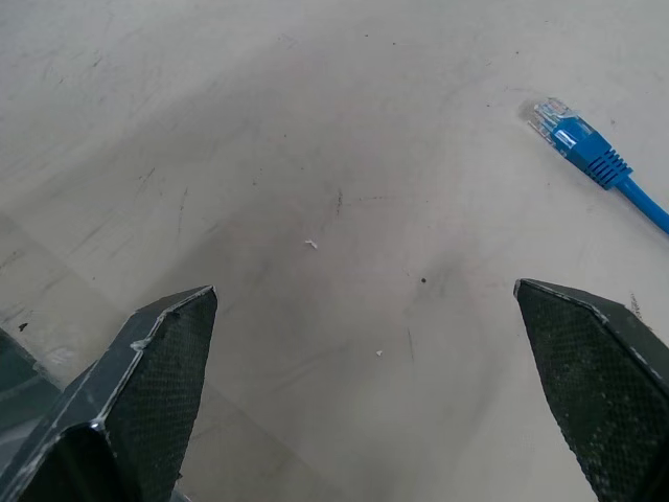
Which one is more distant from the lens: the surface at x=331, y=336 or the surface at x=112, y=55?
The surface at x=112, y=55
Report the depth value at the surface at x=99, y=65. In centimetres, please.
About 14.9 cm
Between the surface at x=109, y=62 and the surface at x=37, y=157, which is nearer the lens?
The surface at x=37, y=157
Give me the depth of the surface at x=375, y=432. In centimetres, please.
About 10.9 cm
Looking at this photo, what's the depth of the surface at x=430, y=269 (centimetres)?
About 13.0 cm
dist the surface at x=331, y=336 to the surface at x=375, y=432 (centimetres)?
About 2.8 cm
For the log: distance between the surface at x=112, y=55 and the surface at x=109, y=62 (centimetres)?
About 0.4 cm
